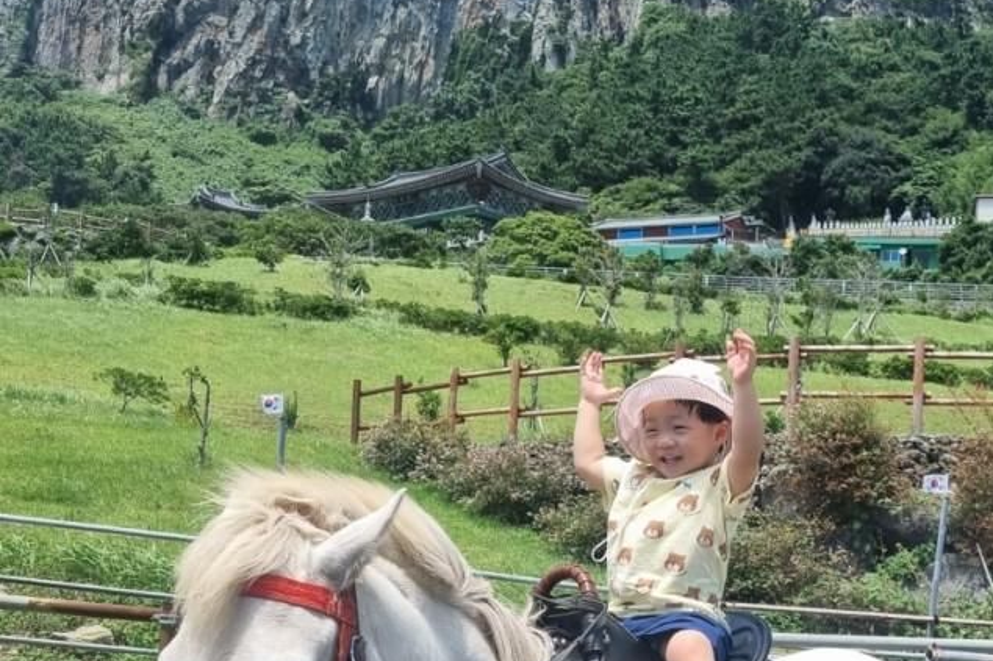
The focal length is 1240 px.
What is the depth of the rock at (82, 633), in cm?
848.4
